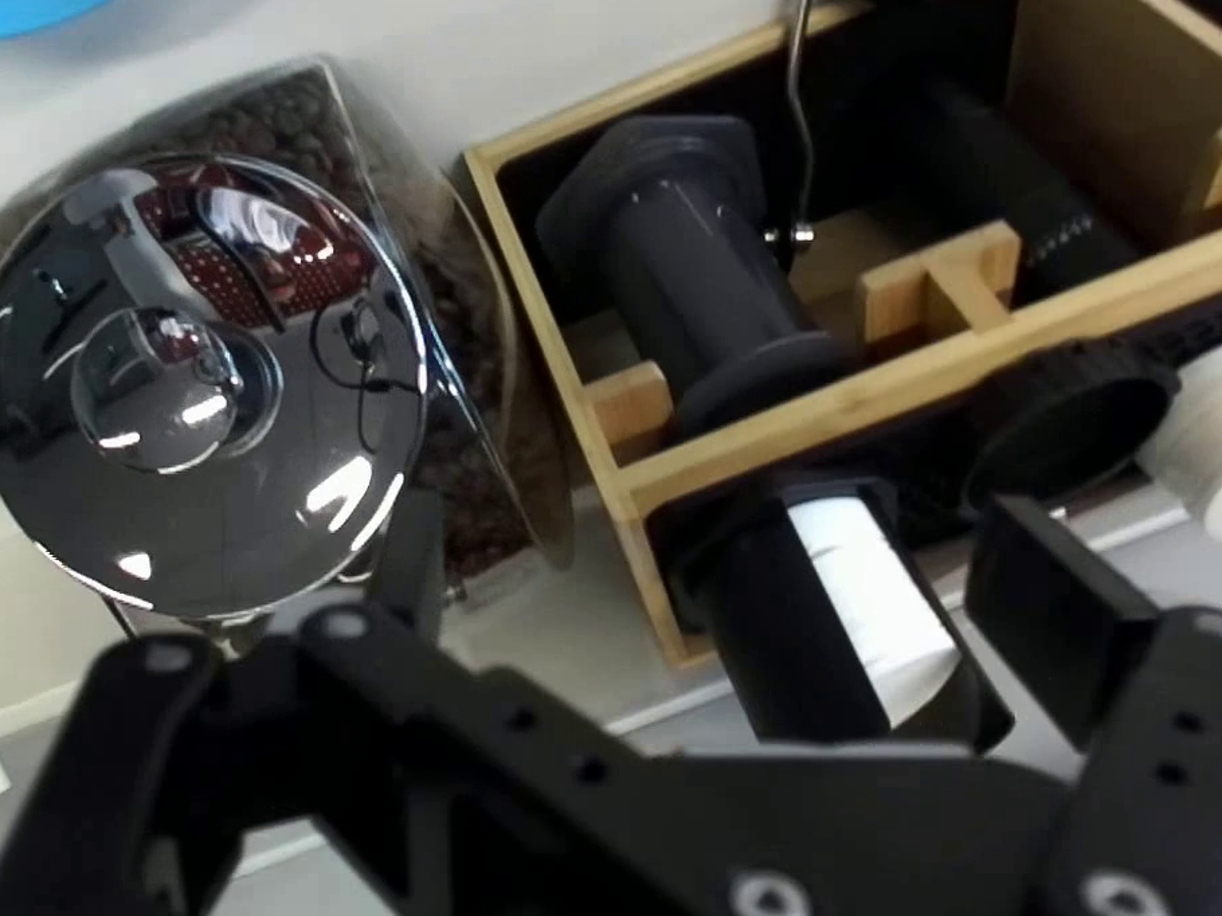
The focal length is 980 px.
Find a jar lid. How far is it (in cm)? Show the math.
Pixel: (204, 347)
Opposite edges: (104, 593), (291, 173)
Apparent size = √((291 − 104)² + (593 − 173)²) = 460 px
Physical size ≈ 12.7 cm
Depth = focal length × physical size ÷ apparent size = 980 × 12.7 ÷ 460 = 27.1 cm
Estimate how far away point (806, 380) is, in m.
0.314
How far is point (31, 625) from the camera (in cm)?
49.9
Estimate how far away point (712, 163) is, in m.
0.398
